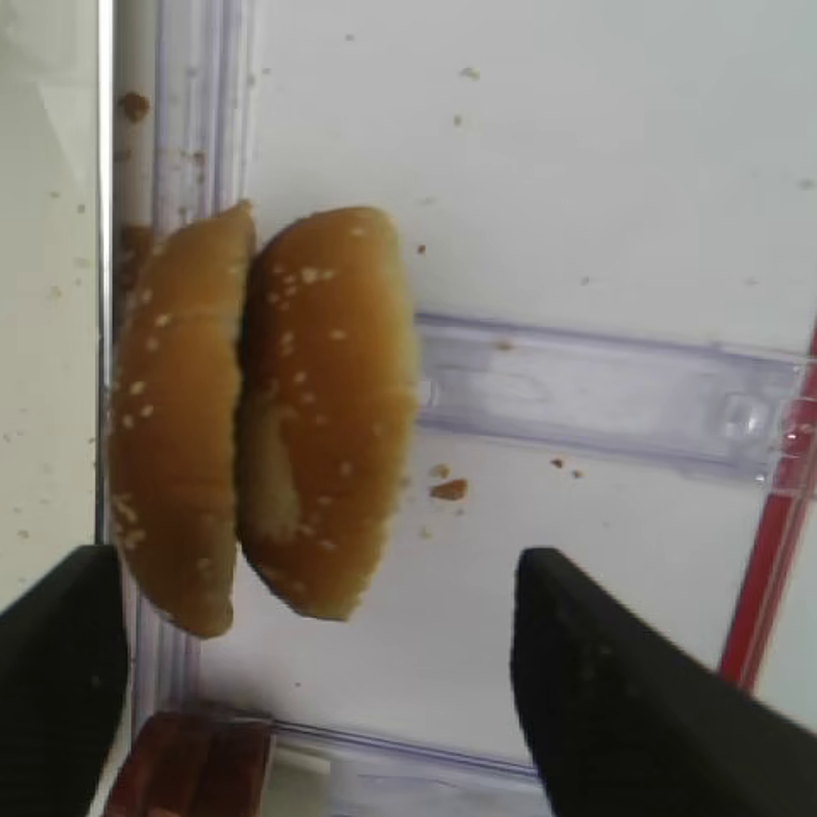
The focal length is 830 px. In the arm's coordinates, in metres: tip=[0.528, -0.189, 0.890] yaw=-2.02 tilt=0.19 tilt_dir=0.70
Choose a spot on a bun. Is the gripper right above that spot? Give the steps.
Bun: pixel (329, 349)
Where the gripper would land: (351, 508)
Error right in the image ≈ -0.005 m
Error up in the image ≈ 0.027 m
Image right, in the arm's axes = (cos(yaw), sin(yaw)) = (cos(-2.02), sin(-2.02)) = (-0.434, -0.901)
Image up, in the arm's axes = (-sin(yaw), cos(yaw)) = (0.901, -0.434)
Move = error right * image right + error up * image up = -0.005 * (-0.434, -0.901) + 0.027 * (0.901, -0.434) = (0.026, -0.007) m
Goal = tip + move = (0.528, -0.189) + (0.026, -0.007) = (0.554, -0.196) m
Distance to move = sqrt(0.026^2 + (-0.007)^2) = 0.027 m
Lined up (within 0.02 m)? 0.027 >= 0.02, so no
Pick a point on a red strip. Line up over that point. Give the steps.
Red strip: pixel (737, 659)
Where the gripper would land: (351, 508)
Error right in the image ≈ 0.104 m
Error up in the image ≈ -0.082 m
Image right, in the arm's axes = (cos(yaw), sin(yaw)) = (cos(-2.02), sin(-2.02)) = (-0.434, -0.901)
Image up, in the arm's axes = (-sin(yaw), cos(yaw)) = (0.901, -0.434)
Move = error right * image right + error up * image up = 0.104 * (-0.434, -0.901) + (-0.082) * (0.901, -0.434) = (-0.119, -0.058) m
Goal = tip + move = (0.528, -0.189) + (-0.119, -0.058) = (0.409, -0.247) m
Distance to move = sqrt((-0.119)^2 + (-0.058)^2) = 0.132 m
Lined up before moving (within 0.02 m)? 0.132 >= 0.02, so no
